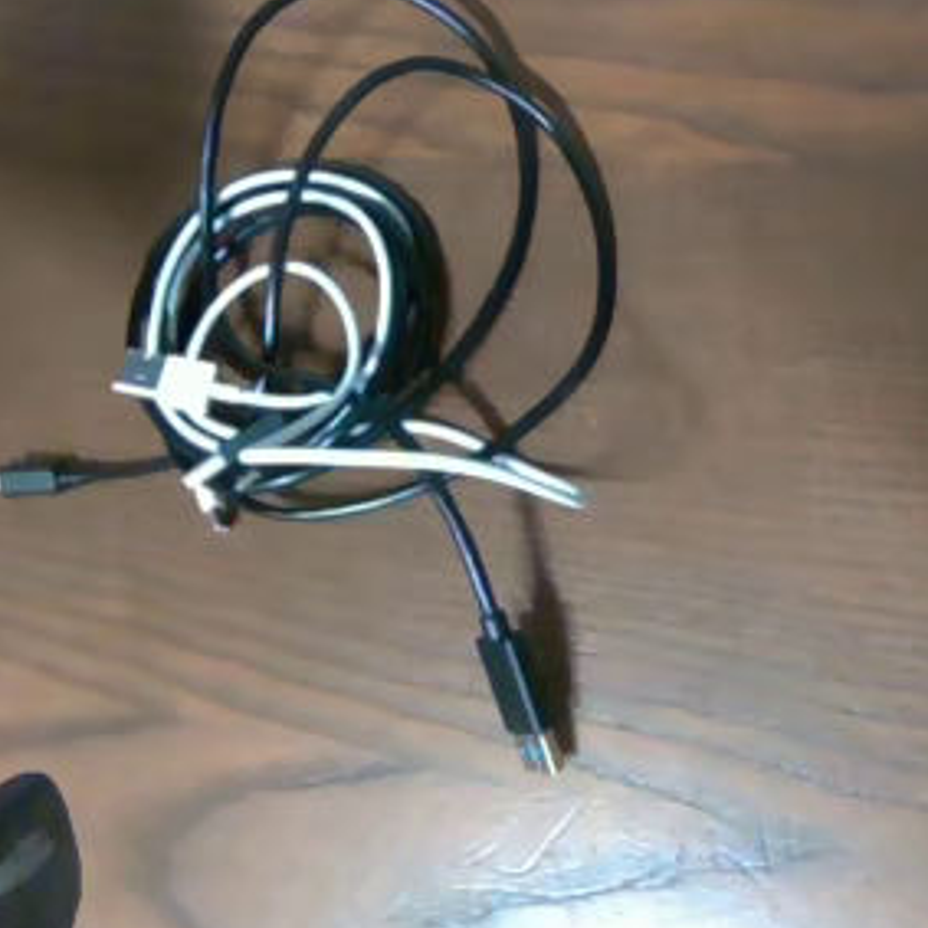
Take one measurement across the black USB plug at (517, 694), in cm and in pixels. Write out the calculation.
Actual size: about 4.4 cm
Edge pixels: (490, 613), (543, 772)
Size in pixels = sqrt((543 - 490)^2 + (772 - 613)^2) = 168 px
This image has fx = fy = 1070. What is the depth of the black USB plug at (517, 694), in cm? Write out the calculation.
Distance from the camera = focal length * actual size / size in pixels = 1070 * 4.4 / 168 = 28.0 cm
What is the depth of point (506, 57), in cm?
32.3
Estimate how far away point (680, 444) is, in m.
0.29
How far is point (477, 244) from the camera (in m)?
0.32
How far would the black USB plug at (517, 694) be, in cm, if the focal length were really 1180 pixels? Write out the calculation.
Distance from the camera = focal length * actual size / size in pixels = 1180 * 4.4 / 168 = 30.9 cm
